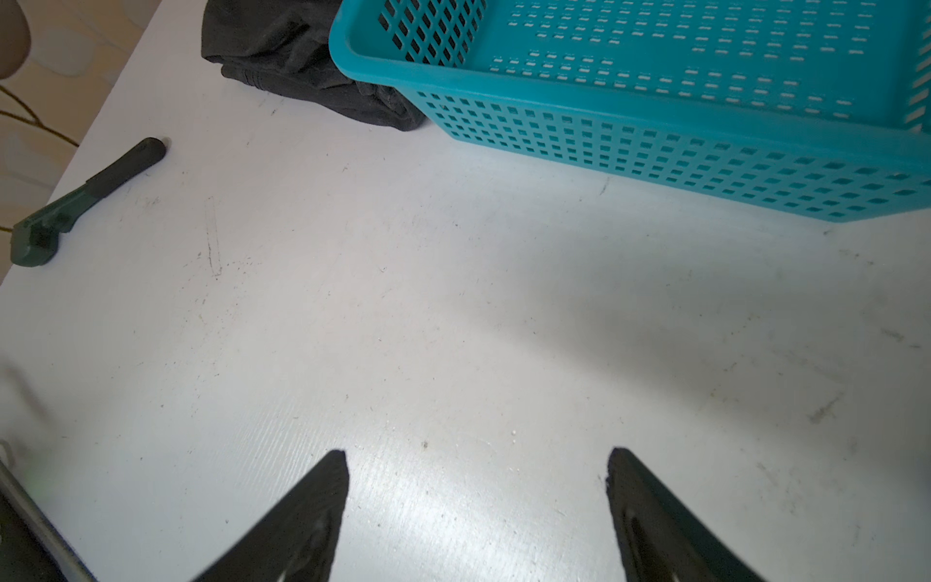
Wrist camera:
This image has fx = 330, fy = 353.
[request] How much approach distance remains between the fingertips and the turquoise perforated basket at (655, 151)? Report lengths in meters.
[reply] ~0.125 m
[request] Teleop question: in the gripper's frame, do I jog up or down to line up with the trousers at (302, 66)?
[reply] Up
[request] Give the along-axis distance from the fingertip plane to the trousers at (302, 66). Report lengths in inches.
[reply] ~12.0 in
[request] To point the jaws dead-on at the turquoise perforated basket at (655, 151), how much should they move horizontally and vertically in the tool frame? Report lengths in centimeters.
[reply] Right by 10.1 cm, then up by 6.8 cm
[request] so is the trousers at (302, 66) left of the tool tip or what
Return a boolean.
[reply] True
